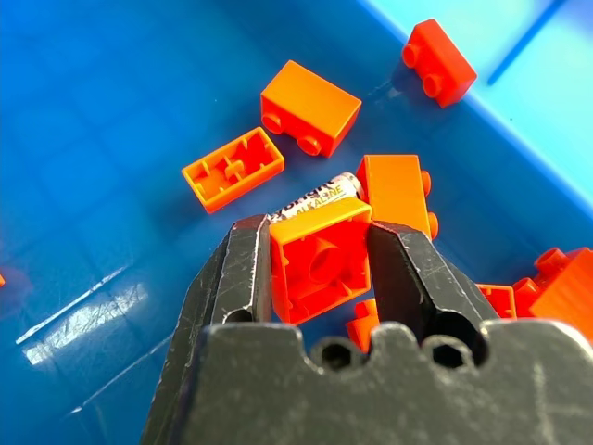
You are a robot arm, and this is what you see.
Query: The orange block @ [320, 260] and pixel [255, 258]: distance?
1) 3.6 centimeters 2) 1.8 centimeters
Result: 1
Query: Please give distance of pixel [382, 35] from pixel [320, 43].
1) 1.6 centimeters 2) 0.8 centimeters 3) 0.4 centimeters 4) 3.2 centimeters
Result: 4
Query: Please report the distance between the lens and the orange block @ [320, 260].
1) 10.8 centimeters 2) 7.2 centimeters
Result: 1
Query: From this vantage point, how far off is pixel [382, 35]?
1) 37.6 centimeters 2) 77.6 centimeters 3) 18.2 centimeters 4) 8.8 centimeters
Result: 3
Query: Say how far pixel [239, 132] is from pixel [402, 84].
1) 4.7 centimeters 2) 8.1 centimeters
Result: 2
Query: Straight-line distance, pixel [495, 229] to pixel [380, 175]?
1) 3.2 centimeters 2) 5.9 centimeters
Result: 2
Query: which one is more distant pixel [255, 258] or pixel [380, 175]
1) pixel [380, 175] 2) pixel [255, 258]
Result: 1
